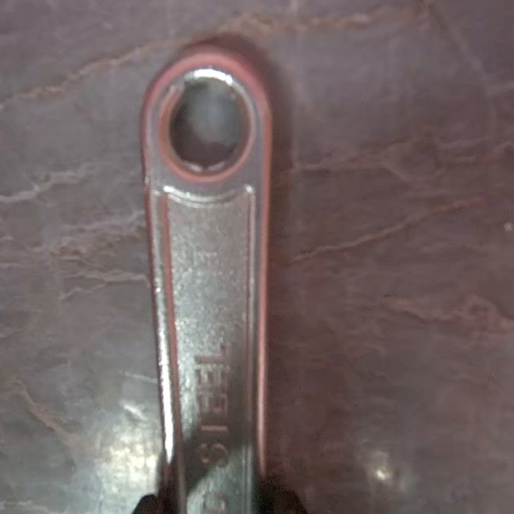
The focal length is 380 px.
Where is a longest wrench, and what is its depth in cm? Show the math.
Location: (206, 167)
Endpoints: (157, 346), (263, 344)
Apparent size = √((263 - 157)² + (346 - 344)²) = 106 px
Real size ≈ 2.4 cm
Distance from the camera = focal length · real size / apparent size = 380 · 2.4 / 106 = 8.6 cm
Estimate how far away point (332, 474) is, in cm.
9.4
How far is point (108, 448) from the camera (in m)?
0.100
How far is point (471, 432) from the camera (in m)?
0.087
